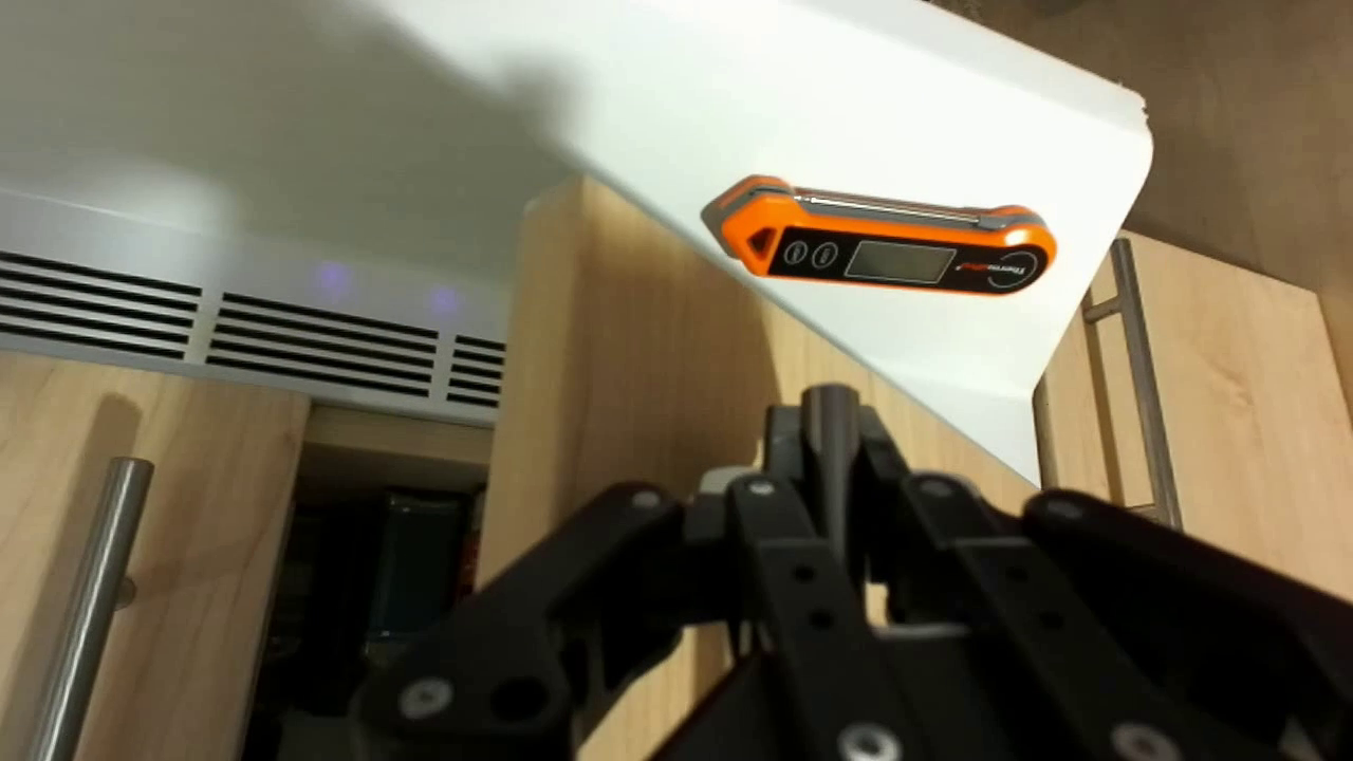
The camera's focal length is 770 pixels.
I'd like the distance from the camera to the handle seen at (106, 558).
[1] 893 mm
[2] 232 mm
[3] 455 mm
2
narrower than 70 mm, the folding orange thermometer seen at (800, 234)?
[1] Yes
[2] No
1
